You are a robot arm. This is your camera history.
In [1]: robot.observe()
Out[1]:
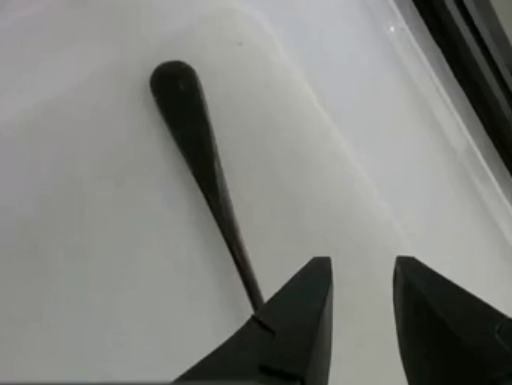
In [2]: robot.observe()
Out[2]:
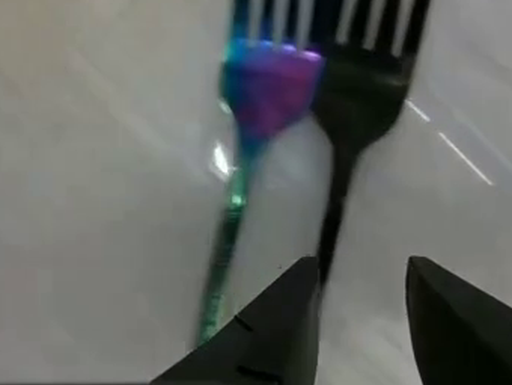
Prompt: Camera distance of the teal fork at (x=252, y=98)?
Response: around 12.4 cm

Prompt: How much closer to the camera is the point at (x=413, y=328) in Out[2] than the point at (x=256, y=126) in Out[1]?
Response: 11.9 cm

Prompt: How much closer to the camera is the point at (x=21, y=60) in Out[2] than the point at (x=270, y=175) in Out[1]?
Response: 8.5 cm

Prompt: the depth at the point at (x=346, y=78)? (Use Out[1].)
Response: around 23.7 cm

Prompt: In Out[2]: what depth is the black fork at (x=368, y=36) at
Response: around 12.0 cm

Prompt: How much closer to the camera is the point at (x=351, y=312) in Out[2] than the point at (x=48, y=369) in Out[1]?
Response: 5.8 cm

